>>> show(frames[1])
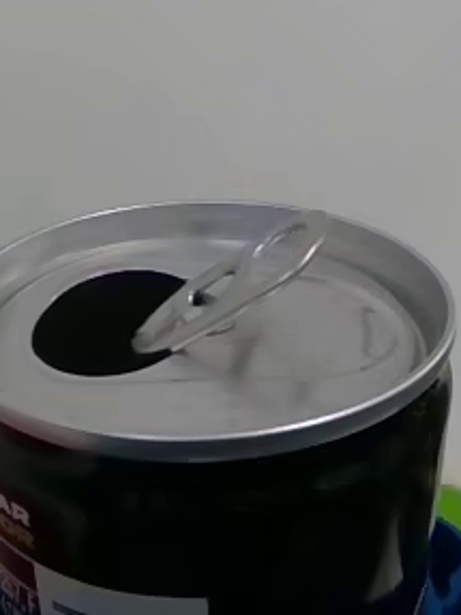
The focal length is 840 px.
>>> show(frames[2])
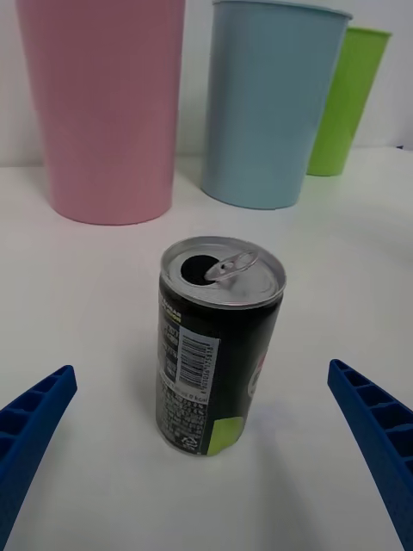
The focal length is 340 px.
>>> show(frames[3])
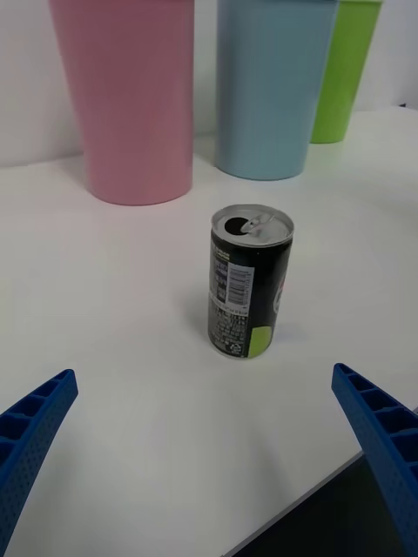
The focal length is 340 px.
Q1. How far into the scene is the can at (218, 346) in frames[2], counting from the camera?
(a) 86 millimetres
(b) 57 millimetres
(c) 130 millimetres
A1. (c)

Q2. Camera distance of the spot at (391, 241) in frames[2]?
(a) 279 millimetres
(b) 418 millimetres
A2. (b)

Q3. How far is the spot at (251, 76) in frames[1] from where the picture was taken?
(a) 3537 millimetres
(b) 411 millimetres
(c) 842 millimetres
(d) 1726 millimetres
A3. (b)

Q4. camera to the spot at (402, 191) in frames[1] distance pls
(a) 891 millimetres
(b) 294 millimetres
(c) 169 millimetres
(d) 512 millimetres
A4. (d)

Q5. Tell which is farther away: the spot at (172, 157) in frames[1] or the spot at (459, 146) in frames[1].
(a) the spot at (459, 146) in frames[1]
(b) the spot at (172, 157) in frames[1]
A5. (a)

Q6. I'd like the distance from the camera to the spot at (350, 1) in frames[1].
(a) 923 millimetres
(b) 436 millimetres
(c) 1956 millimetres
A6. (b)

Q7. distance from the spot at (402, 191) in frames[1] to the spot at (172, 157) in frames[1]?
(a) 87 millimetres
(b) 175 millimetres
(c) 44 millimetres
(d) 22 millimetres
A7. (b)

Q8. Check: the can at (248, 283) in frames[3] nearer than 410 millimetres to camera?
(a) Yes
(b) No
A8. (a)

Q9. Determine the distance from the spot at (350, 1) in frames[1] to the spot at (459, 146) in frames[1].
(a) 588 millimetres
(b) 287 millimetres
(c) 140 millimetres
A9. (c)

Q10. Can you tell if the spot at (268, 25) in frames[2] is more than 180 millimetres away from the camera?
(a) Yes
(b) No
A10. (a)

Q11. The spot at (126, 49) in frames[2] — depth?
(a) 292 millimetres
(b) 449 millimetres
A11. (a)

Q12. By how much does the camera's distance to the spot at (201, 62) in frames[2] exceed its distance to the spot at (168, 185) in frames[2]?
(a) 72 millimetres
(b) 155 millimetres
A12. (b)

